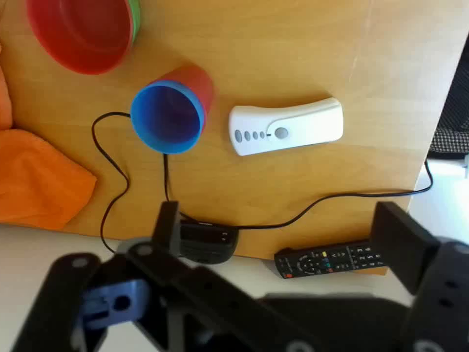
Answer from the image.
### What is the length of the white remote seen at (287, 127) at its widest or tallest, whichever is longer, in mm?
About 130 mm

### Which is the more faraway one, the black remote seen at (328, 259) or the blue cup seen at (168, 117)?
The black remote

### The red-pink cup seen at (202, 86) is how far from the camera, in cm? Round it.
About 39 cm

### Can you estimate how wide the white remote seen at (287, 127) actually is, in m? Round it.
About 0.05 m

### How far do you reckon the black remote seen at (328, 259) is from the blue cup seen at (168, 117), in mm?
About 304 mm

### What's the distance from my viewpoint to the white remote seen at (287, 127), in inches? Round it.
About 16 in

